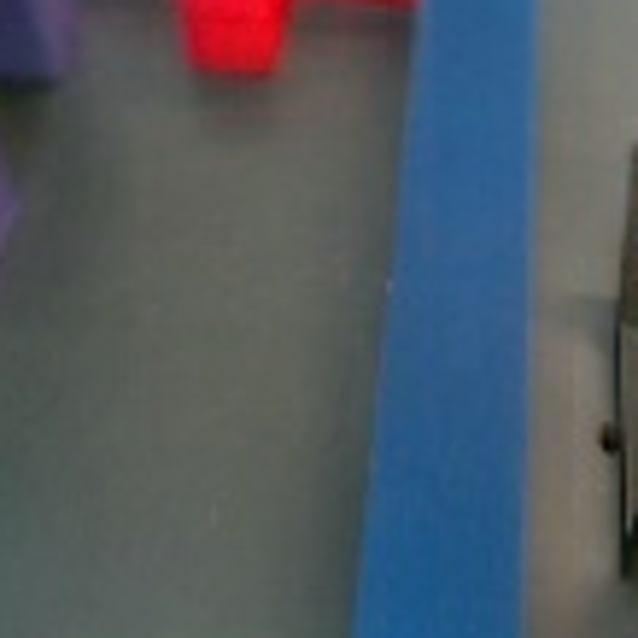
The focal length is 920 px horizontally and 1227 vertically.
The estimated depth of the point at [418, 494] from the camera is 22 cm.
The estimated depth of the point at [599, 79] from the camera is 31 cm.
The estimated depth of the point at [342, 611] from the camera is 24 cm.
The estimated depth of the point at [242, 635] from the camera is 24 cm.
The estimated depth of the point at [523, 160] from the camera is 25 cm.
The estimated depth of the point at [471, 43] from the camera is 27 cm.
The point at [512, 377] has a depth from the camera of 23 cm.
Taking depth into account, the point at [512, 377] and the point at [342, 611] are 6 cm apart.
